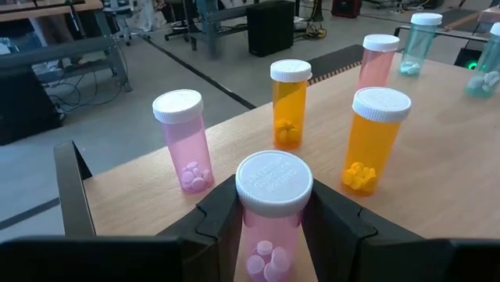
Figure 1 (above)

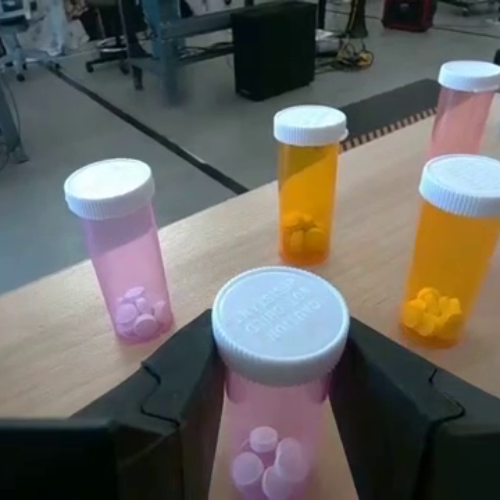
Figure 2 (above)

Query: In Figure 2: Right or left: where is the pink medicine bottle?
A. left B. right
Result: B. right
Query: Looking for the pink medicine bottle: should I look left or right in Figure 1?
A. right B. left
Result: A. right
